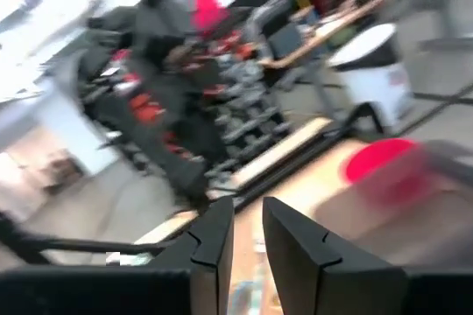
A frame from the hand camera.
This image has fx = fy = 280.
length of the bin ... 65 cm
